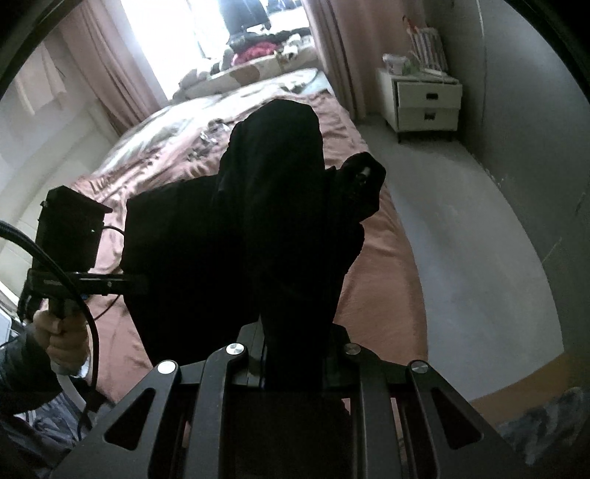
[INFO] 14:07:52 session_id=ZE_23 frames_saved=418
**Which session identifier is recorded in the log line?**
The recorded session identifier is ZE_23.

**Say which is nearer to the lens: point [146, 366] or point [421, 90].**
point [146, 366]

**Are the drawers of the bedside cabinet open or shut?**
The drawers of the bedside cabinet are shut.

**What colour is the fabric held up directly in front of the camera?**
The fabric is black.

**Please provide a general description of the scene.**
The photo shows a bedroom with a bed beside a bright window, curtains, and a small cabinet against the far wall. A dark piece of fabric is held up in front of the camera, above the black jaws of a gripper. At the left, a person's hand grips a handheld device with a cable.

